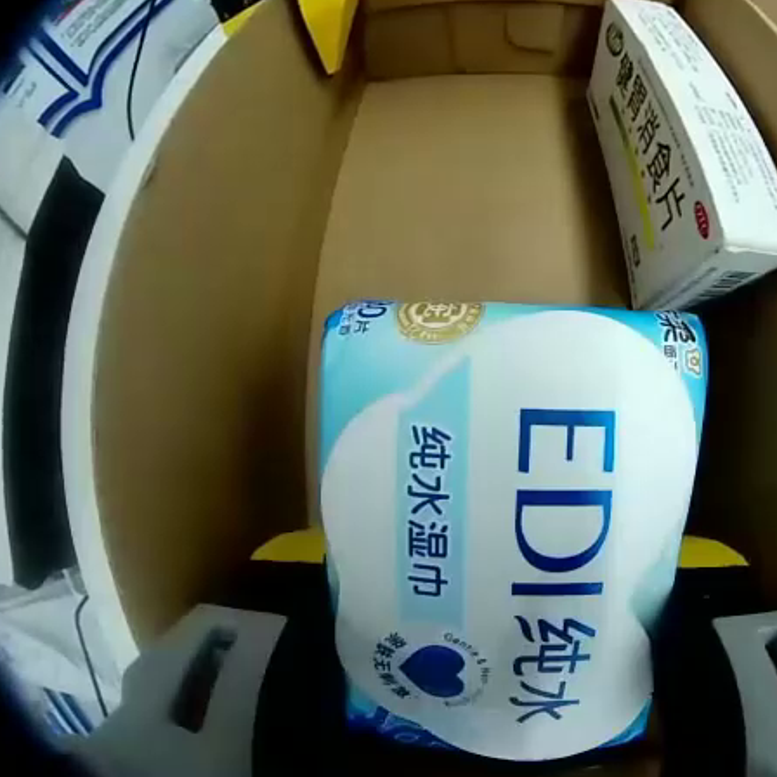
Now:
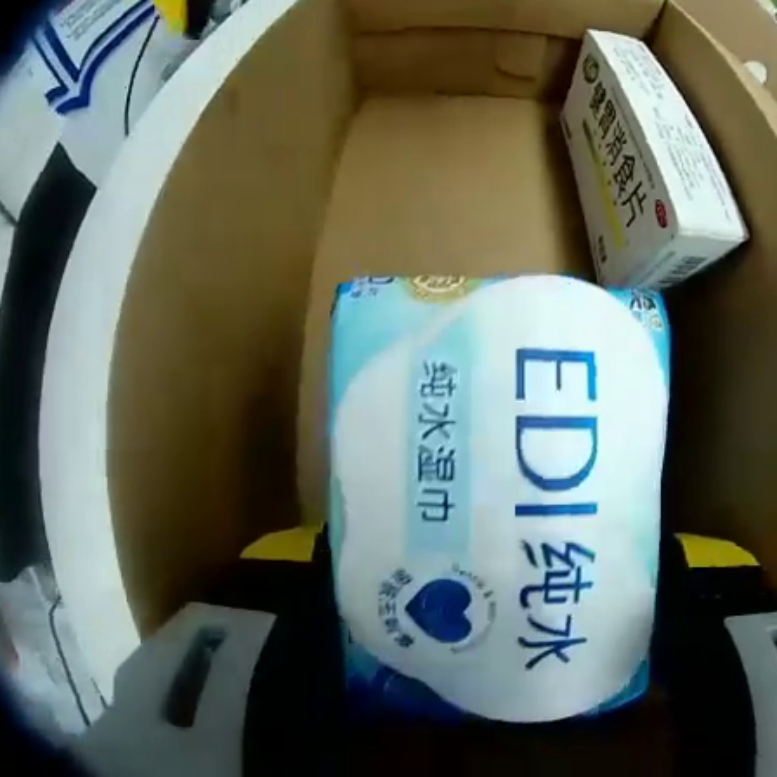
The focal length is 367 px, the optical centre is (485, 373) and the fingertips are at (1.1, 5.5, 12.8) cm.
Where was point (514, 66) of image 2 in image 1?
[529, 39]
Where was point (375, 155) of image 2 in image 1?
[379, 147]
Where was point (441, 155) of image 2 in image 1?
[453, 143]
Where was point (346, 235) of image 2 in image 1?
[347, 240]
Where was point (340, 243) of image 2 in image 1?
[341, 250]
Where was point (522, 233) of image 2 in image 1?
[543, 230]
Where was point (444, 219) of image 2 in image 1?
[457, 217]
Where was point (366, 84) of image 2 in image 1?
[370, 68]
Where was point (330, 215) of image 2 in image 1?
[334, 210]
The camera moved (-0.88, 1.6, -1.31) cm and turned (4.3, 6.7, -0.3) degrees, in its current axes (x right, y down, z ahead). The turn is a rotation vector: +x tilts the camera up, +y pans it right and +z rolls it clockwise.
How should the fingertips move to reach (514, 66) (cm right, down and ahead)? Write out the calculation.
In image 1: (529, 39)
Lens distortion: too large to triangulate
Depth ≈ 14.0 cm
Right of the camera ≈ 1.5 cm
Down from the camera ≈ -15.9 cm
From the fingertips = (right, down, depth) − fingertips = (1.5, -15.9, 14.0) − (1.1, 5.5, 12.8) = (0.4, -21.4, 1.2) cm
Would the fingertips close on that exact spot? no
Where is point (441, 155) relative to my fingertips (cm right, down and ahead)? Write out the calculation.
In image 1: (453, 143)
Lens distortion: large, but it has little effect on this depth
With the camera's turn undone = (453, 143) rotated by (-4.3, -6.7, 0.3) degrees = (413, 176)
Parallax in x = 413 − 441 = -28 px
Pixels from centre = 413 − 485 = -72 px
Depth = (focal length × move right − pixels from centre × move ahead) ÷ parallax = (367 × (-0.88) − (-72) × (-1.31)) ÷ (-28) = (-322.96 − 94.32) ÷ (-28) = -417.28 ÷ (-28) = 14.9 cm
Right of the camera ≈ -2.1 cm
Down from the camera ≈ -10.3 cm
From the fingertips = (right, down, depth) − fingertips = (-2.1, -10.3, 14.9) − (1.1, 5.5, 12.8) = (-3.2, -15.8, 2.1) cm
Would the fingertips close on that exact spot? no
